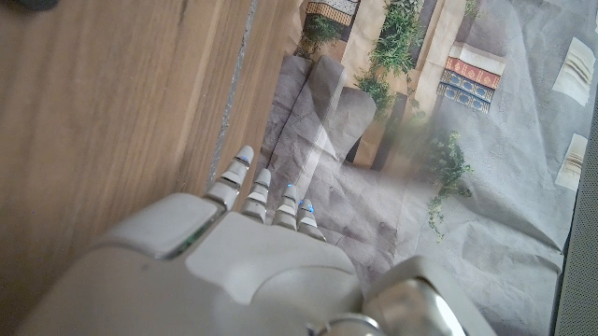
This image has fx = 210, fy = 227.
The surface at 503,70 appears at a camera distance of 21.0 inches.
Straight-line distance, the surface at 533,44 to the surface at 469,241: 19.4 inches.
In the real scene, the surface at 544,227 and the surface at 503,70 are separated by 15.1 inches, point to point.
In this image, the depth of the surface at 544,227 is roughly 20.9 inches.
